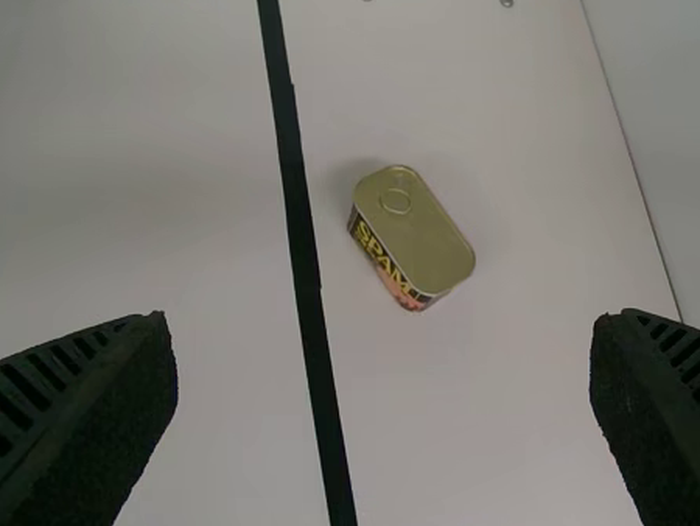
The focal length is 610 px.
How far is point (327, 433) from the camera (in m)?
0.42
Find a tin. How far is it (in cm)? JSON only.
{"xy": [419, 237], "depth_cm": 43.3}
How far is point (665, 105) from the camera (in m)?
0.53
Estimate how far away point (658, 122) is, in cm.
53.6
